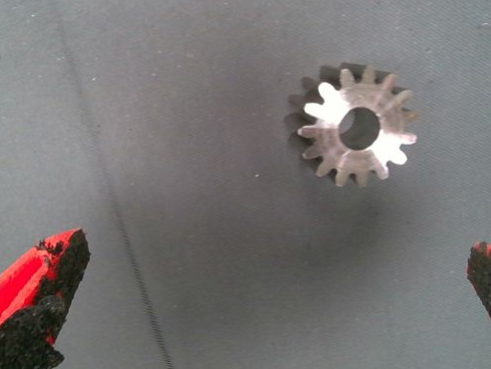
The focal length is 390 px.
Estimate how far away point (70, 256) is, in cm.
8.7
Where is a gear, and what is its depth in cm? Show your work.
Pixel: (355, 160)
Edge pixels: (351, 73), (361, 185)
Apparent size = sqrt((361 - 351)^2 + (185 - 73)^2) = 112 px
Physical size ≈ 4.6 cm
Depth = focal length * physical size / apparent size = 390 * 4.6 / 112 = 16.0 cm
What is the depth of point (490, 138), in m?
0.171
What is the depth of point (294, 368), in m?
0.194
